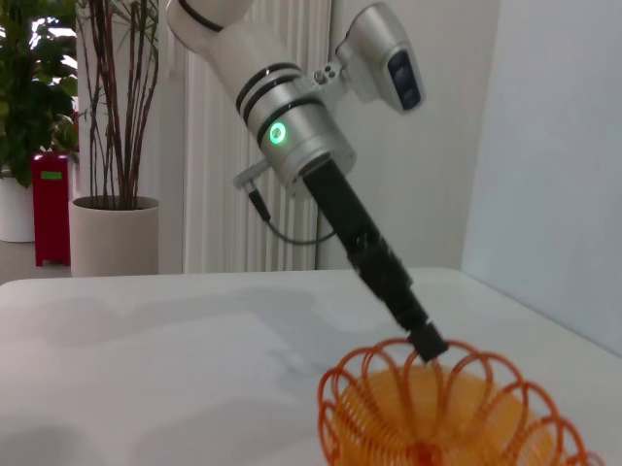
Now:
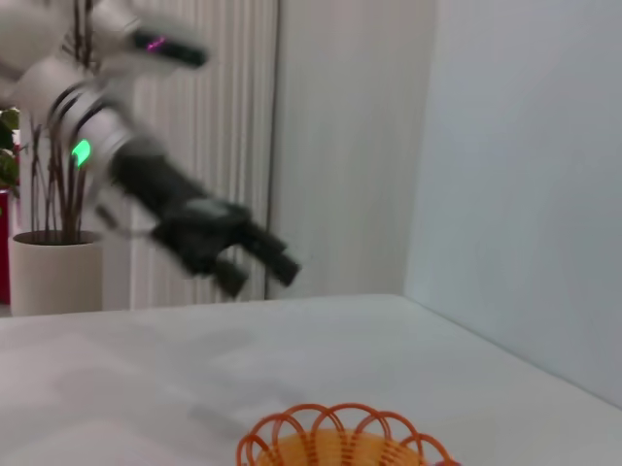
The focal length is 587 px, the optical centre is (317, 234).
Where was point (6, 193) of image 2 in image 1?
[66, 158]
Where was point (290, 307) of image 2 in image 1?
[343, 277]
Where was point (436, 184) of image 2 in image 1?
[500, 155]
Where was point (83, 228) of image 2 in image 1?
[139, 194]
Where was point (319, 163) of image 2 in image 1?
[373, 132]
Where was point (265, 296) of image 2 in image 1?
[316, 266]
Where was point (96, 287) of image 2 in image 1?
[152, 252]
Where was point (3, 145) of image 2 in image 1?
[62, 111]
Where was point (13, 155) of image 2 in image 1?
[72, 121]
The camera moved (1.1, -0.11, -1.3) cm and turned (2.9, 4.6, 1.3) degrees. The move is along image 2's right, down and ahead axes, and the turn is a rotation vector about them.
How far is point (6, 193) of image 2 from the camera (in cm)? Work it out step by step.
In image 1: (66, 158)
Lens distortion: small
With the camera's turn undone = (66, 158) rotated by (-2.9, -4.6, -1.3) degrees = (8, 192)
Disparity in x = 8 - 6 = 2 px, too small to triangulate
Depth ≈ 243.3 cm
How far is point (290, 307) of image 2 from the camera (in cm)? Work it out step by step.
In image 1: (343, 277)
Lens distortion: small
With the camera's turn undone = (343, 277) rotated by (-2.9, -4.6, -1.3) degrees = (297, 307)
Disparity in x = 297 - 290 = 7 px, too small to triangulate
Depth ≈ 81.1 cm
